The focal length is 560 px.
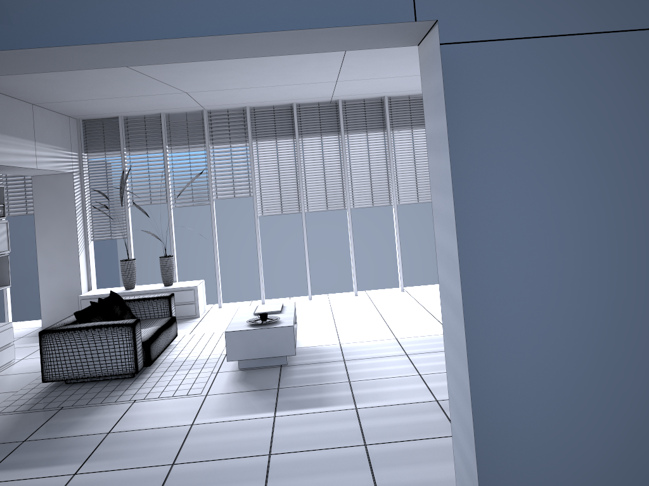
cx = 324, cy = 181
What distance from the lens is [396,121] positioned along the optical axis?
8831 millimetres

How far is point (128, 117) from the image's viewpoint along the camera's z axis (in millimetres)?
8751

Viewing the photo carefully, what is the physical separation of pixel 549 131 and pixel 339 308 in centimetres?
571

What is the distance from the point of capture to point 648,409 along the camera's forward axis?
96.9 inches

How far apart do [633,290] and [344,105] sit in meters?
6.64

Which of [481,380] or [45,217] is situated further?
[45,217]

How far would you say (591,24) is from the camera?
2497mm

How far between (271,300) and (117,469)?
532 cm

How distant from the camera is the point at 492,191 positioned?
2458mm

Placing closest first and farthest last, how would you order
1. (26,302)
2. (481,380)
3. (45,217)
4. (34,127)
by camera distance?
(481,380) → (34,127) → (45,217) → (26,302)

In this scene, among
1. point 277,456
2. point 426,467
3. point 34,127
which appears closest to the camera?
point 426,467

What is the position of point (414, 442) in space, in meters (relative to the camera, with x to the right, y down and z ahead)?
(0.57, 1.64, 3.51)

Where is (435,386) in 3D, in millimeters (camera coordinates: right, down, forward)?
(887, 1640, 4454)

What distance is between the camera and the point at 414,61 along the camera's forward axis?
6.47 meters

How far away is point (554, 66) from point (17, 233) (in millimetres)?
16028

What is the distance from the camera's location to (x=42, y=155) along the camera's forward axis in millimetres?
7280

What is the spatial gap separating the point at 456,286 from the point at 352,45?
108 cm

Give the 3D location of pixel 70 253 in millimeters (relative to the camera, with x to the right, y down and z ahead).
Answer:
(-3720, 1064, 8187)

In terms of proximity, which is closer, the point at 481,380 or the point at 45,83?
the point at 481,380

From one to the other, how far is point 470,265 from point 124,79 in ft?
16.2

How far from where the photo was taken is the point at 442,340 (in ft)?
18.8

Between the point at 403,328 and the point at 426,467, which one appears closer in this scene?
the point at 426,467

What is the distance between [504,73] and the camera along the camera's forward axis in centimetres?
248
